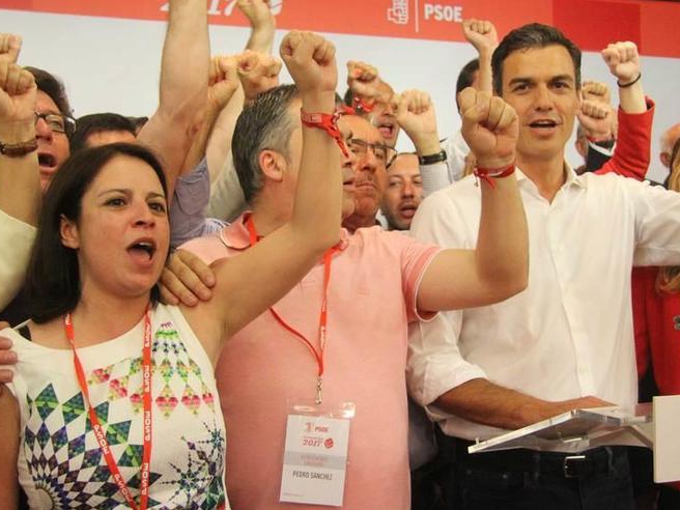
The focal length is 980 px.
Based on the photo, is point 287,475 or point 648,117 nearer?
point 287,475

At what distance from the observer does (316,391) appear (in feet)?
5.88

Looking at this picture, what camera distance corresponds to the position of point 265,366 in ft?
5.95

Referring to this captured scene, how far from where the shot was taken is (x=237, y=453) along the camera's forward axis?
1794 millimetres

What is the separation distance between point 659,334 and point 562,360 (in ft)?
1.70

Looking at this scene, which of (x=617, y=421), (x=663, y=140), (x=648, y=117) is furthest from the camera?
(x=663, y=140)

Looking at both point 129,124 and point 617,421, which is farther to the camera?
point 129,124

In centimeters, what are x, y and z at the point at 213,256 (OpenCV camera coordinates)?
(-25, 0, 191)

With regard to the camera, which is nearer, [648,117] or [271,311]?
[271,311]

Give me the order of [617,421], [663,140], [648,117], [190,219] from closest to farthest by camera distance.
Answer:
[617,421]
[190,219]
[648,117]
[663,140]

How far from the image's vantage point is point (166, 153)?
1.91 m

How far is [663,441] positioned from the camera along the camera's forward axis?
4.78ft

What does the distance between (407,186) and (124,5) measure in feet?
5.18

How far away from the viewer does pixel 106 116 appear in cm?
235

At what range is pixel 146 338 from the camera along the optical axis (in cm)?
161

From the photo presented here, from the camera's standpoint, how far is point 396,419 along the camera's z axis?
183 centimetres

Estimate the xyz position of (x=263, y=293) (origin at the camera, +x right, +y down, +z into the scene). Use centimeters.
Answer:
(-13, 7, 169)

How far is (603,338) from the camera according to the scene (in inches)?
80.7

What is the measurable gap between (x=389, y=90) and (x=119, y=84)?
1.14 meters

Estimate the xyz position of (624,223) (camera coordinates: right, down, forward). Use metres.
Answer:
(0.63, -0.07, 2.15)

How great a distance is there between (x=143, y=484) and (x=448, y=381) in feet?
2.30

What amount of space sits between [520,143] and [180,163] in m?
0.75

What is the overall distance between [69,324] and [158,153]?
1.36 feet
